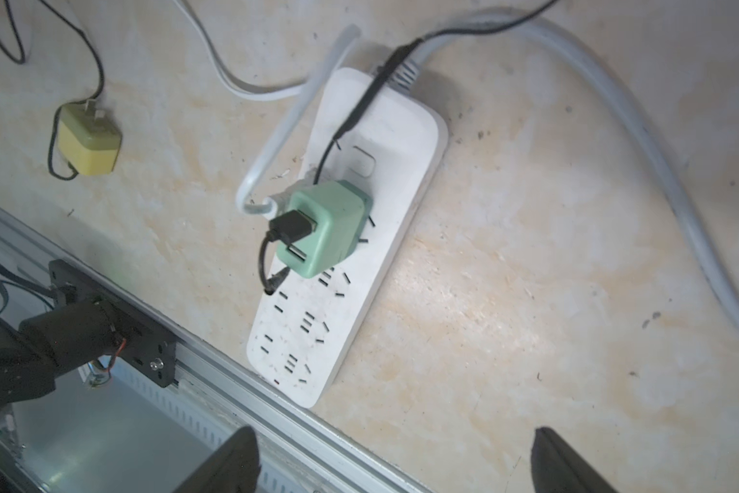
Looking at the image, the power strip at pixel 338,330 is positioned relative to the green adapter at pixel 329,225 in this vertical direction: down.
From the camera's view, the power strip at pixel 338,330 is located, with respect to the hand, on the left.
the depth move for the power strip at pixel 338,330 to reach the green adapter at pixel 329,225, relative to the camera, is closer
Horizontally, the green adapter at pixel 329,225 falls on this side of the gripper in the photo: left
